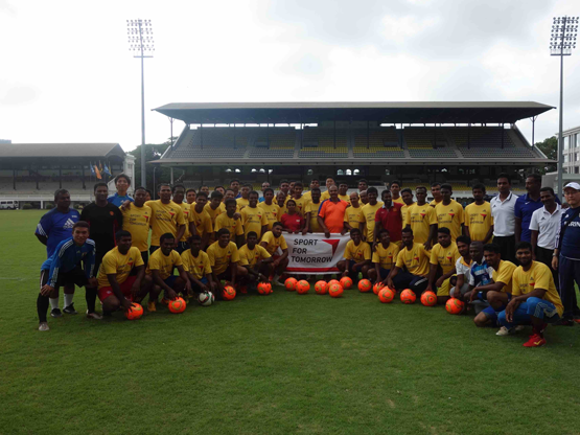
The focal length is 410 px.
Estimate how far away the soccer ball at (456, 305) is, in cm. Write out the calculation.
Opposite edges: (445, 306), (464, 306)
Actual span ≈ 29.4 cm
Span in pixels = 464 - 445 = 19 px
Depth = focal length * actual span / span in pixels = 410 * 29.4 / 19 = 634.4 cm
